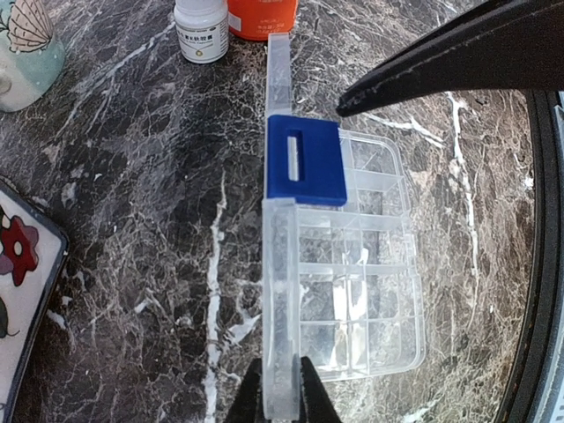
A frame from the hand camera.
> In pixel coordinates with the origin at the top-left and y increasing downward, which has the smaller y value: the blue latch or the orange bottle located at (253, 18)?
The orange bottle.
> If the blue latch stays put and the white bottle located at (203, 25) is nudged sideways toward it, is the white bottle located at (203, 25) nudged left or right?
Right.
> Numbering the items starting from the image's right edge, which gets number 1, the white bottle located at (203, 25) or the blue latch?
The blue latch.
> Would the orange bottle located at (253, 18) need a longer hook than the blue latch to pull it in to the camera?
Yes.
